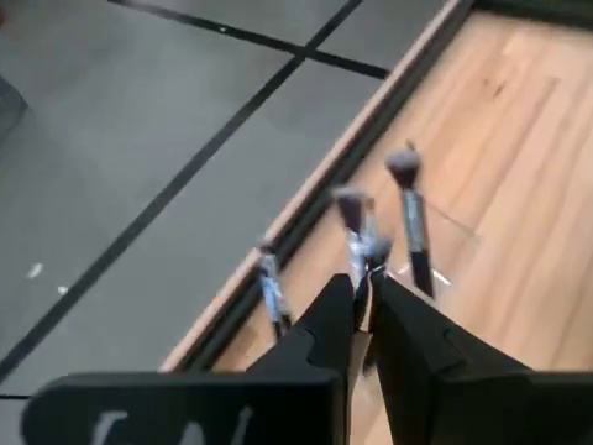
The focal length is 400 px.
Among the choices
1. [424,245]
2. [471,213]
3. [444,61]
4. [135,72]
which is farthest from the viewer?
[135,72]

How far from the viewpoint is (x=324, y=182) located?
394 mm

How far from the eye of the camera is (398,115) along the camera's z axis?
0.431 m

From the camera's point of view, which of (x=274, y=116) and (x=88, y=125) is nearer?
(x=274, y=116)

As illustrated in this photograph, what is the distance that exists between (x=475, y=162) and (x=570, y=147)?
9.0 cm

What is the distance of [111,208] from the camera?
161.7 centimetres

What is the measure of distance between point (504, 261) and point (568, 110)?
188 mm

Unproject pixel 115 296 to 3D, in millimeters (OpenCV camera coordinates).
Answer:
(-609, 249, 1399)

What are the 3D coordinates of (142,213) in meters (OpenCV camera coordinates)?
(-0.580, -0.035, 1.568)

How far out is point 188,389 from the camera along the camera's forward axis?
0.116ft

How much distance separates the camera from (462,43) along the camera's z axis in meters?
0.466

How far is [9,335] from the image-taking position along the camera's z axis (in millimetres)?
1421

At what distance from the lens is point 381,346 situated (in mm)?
90

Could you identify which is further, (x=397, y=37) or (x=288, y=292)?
(x=397, y=37)

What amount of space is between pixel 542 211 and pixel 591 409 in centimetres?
35.7

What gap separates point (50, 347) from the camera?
1356mm

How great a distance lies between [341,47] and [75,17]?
5.755ft

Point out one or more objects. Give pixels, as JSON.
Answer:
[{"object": "thin brush", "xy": [355, 241]}]
